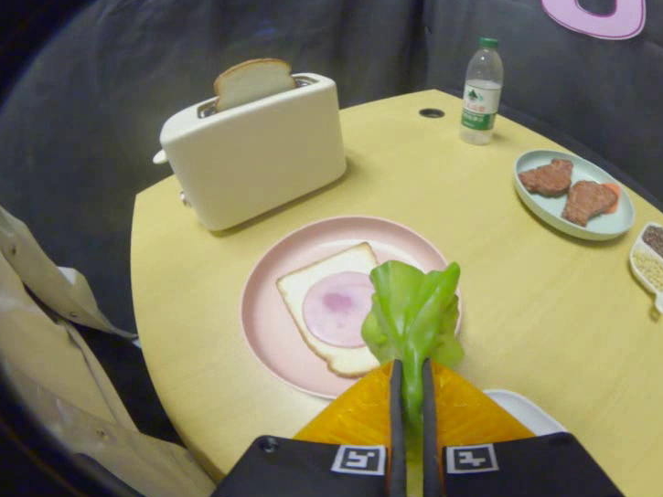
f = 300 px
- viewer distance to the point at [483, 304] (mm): 276
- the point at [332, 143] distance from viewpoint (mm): 374
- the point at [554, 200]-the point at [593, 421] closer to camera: point at [593, 421]
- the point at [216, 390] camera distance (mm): 263
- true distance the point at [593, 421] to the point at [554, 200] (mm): 348
